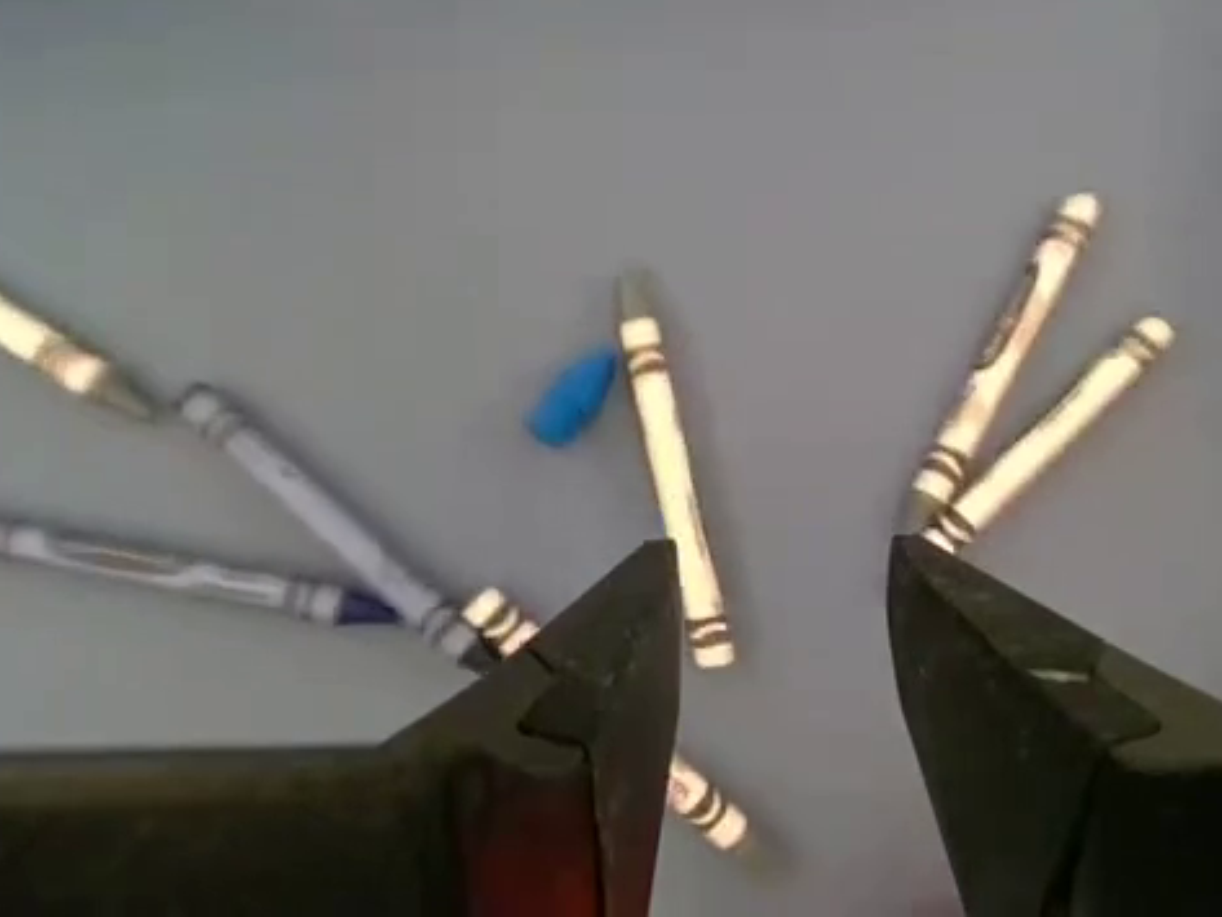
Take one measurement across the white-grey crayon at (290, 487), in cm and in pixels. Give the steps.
Real span ≈ 8.0 cm
Edges: (185, 392), (469, 649)
Span in pixels = √((469 − 185)² + (649 − 392)²) = 383 px
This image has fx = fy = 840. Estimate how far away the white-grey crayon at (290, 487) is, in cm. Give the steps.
Depth = focal length × real span ÷ span in pixels = 840 × 8.0 ÷ 383 = 17.5 cm
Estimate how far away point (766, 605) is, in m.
0.190
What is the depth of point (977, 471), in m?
0.194
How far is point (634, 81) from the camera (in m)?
0.190
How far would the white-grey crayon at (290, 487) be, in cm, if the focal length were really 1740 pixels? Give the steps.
Depth = focal length × real span ÷ span in pixels = 1740 × 8.0 ÷ 383 = 36.3 cm
